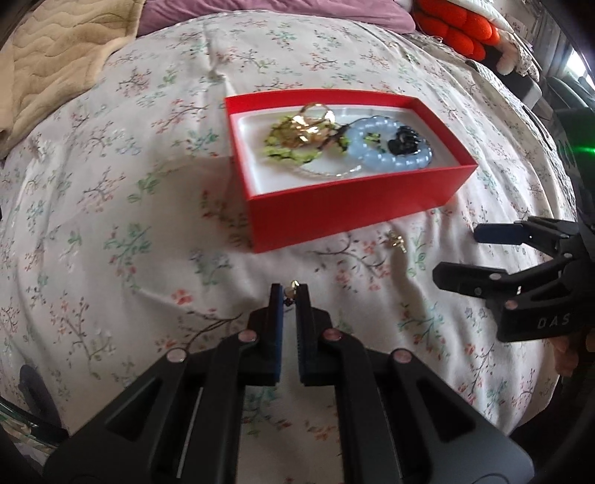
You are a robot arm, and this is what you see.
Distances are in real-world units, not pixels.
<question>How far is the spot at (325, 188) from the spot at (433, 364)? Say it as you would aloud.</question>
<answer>six inches</answer>
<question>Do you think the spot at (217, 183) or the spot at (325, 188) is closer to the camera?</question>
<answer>the spot at (325, 188)</answer>
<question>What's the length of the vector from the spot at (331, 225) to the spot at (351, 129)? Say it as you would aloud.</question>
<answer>three inches</answer>
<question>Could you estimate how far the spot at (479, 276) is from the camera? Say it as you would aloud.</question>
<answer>four inches</answer>
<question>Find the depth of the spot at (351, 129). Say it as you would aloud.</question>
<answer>six inches</answer>
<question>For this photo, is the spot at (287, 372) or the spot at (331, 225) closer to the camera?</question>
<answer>the spot at (287, 372)</answer>
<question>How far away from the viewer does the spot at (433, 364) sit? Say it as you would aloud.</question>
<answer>five inches</answer>
